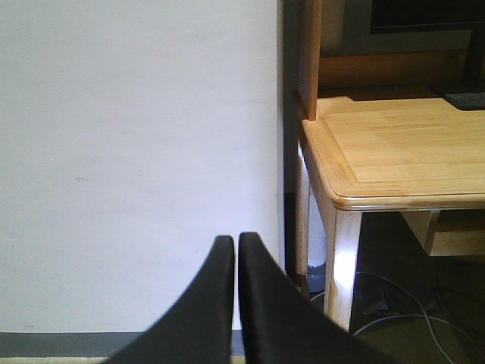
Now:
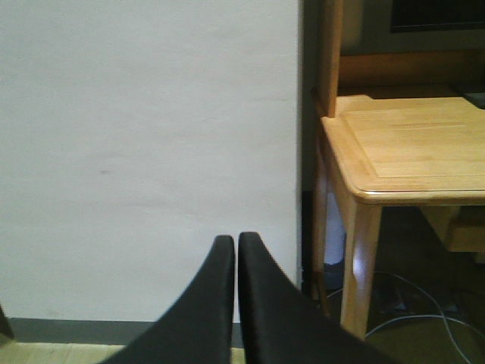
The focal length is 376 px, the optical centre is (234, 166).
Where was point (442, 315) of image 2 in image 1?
[424, 314]
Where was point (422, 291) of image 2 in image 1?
[405, 291]
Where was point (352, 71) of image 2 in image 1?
[333, 73]
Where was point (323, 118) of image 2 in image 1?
[303, 121]
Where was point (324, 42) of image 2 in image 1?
[304, 43]
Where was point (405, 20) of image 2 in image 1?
[384, 21]
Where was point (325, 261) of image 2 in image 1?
[308, 263]
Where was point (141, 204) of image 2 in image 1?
[119, 210]
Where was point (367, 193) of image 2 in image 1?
[346, 199]
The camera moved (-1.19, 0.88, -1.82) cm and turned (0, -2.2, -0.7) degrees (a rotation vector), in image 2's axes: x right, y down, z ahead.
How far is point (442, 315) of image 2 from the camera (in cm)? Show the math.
Match in image 1: (424, 314)
Lens distortion: small
Corrected for the turn = (424, 314) rotated by (0, 2.2, 0.7) degrees = (441, 319)
Disparity in y = 319 − 315 = 4 px, too small to triangulate
Depth ≈ 120.4 cm
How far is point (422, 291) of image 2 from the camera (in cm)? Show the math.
Match in image 1: (405, 291)
Lens distortion: small
Corrected for the turn = (405, 291) rotated by (0, 2.2, 0.7) degrees = (421, 296)
Disparity in y = 296 − 291 = 5 px, too small to triangulate
Depth ≈ 128.8 cm
